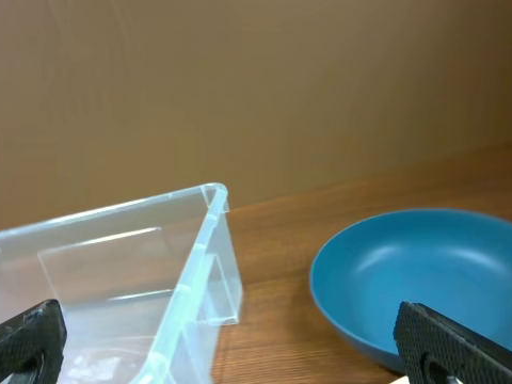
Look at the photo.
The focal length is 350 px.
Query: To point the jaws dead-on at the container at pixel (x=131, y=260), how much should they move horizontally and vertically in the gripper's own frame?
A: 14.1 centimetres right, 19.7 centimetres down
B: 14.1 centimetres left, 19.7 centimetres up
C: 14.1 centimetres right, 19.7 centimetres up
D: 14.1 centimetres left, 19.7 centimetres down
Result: D: 14.1 centimetres left, 19.7 centimetres down
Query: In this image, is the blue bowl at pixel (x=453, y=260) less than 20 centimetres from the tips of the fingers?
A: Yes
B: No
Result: B: No
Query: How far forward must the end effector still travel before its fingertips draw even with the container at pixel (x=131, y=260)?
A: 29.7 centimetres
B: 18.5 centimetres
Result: A: 29.7 centimetres
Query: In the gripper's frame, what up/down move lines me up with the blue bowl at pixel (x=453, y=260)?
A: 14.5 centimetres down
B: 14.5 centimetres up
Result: A: 14.5 centimetres down
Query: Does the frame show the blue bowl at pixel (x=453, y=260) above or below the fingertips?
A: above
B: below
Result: A: above
